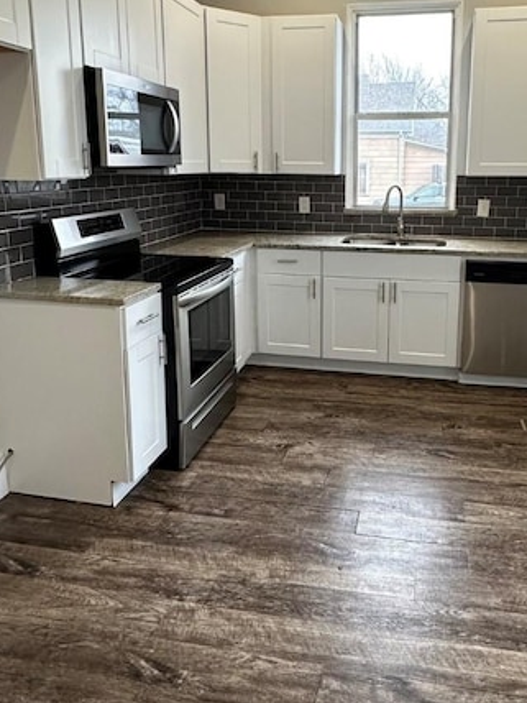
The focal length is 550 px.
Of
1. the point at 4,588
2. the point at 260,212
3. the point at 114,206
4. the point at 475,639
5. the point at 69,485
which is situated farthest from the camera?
the point at 260,212

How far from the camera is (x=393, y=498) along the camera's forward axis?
2.51 m

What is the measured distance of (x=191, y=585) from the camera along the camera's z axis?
83.8 inches

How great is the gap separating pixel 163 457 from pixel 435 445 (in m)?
1.39

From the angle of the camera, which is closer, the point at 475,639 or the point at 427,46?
the point at 475,639

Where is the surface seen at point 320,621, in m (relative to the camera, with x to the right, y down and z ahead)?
(0.21, 0.84, 1.92)

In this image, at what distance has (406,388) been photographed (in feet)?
11.9

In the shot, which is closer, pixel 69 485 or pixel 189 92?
pixel 69 485

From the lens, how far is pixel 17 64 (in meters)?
2.10

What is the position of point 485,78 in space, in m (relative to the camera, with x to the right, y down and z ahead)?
(1.45, -1.79, 3.21)

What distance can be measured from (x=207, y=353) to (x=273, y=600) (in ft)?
4.35

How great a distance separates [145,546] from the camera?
92.7 inches

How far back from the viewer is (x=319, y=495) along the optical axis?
2.57 metres

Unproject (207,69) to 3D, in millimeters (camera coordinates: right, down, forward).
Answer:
(-358, -1874, 3439)

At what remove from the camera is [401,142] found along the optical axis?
3.83 m

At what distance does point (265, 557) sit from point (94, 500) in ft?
2.76

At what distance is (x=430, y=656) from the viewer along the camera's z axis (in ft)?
5.80

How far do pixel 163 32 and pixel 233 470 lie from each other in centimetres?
240

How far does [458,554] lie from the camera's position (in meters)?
2.16

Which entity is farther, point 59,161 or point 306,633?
point 59,161

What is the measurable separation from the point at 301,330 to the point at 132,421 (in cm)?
166

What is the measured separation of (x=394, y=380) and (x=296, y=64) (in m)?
2.29

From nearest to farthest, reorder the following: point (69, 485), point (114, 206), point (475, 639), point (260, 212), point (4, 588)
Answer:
point (475, 639) < point (4, 588) < point (69, 485) < point (114, 206) < point (260, 212)
